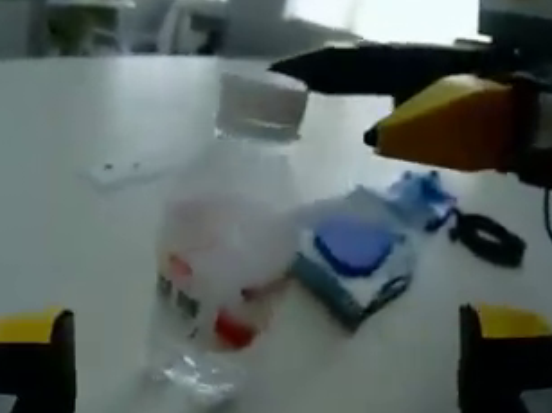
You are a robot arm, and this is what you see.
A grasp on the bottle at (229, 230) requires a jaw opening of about 53 millimetres.
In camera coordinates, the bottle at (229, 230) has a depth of 135 millimetres.
